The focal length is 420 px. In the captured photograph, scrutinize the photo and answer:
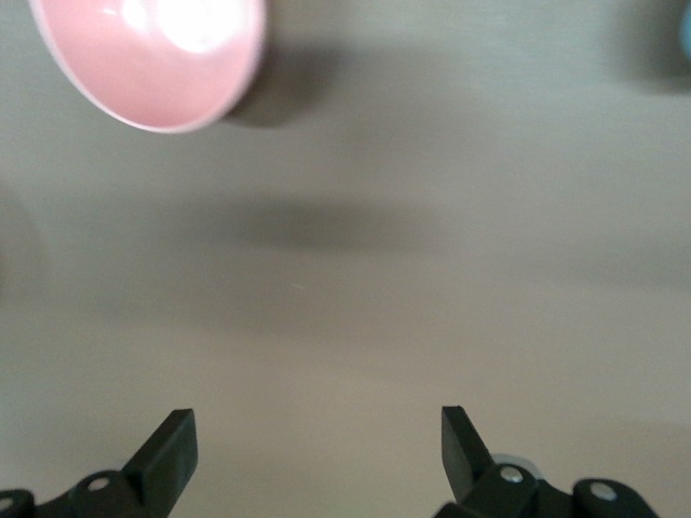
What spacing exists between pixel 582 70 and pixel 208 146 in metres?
0.268

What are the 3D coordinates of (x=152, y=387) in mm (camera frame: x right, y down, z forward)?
(-212, 138, 451)

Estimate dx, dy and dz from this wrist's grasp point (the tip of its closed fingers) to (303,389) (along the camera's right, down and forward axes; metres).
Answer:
(-0.033, 0.067, 0.249)

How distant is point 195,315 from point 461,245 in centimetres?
25.3

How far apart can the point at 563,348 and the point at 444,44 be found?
25.6cm

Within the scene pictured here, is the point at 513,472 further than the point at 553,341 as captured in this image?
No

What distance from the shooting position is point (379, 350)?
37.8 cm

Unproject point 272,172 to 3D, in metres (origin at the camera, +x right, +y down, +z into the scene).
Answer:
(-0.059, -0.069, 0.326)

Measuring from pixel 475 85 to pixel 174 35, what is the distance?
0.210 metres

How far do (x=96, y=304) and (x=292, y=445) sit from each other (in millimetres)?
248

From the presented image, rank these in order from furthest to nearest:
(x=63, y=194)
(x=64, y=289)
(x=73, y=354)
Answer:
(x=73, y=354), (x=64, y=289), (x=63, y=194)

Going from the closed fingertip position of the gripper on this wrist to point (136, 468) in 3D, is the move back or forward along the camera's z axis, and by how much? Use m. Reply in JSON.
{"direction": "back", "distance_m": 0.051}

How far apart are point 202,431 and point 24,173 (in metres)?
0.311

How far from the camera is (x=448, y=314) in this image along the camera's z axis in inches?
13.83

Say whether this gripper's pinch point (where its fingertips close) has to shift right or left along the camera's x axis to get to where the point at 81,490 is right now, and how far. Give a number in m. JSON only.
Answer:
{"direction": "left", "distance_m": 0.054}

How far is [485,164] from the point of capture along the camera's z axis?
29.8cm

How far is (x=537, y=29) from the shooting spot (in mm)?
259

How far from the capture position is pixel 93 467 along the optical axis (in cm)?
52.8

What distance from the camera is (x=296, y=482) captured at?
0.475 meters

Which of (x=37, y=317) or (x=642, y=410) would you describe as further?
(x=37, y=317)

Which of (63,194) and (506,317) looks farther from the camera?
(63,194)

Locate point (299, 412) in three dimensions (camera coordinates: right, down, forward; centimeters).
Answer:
(-5.0, 15.6, 42.7)

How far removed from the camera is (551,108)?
276 millimetres

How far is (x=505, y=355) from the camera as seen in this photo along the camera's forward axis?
0.359 meters

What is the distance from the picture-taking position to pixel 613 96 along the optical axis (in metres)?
0.267

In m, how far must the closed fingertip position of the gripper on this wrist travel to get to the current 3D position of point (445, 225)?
0.199

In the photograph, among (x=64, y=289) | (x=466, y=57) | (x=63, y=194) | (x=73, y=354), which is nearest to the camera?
(x=466, y=57)
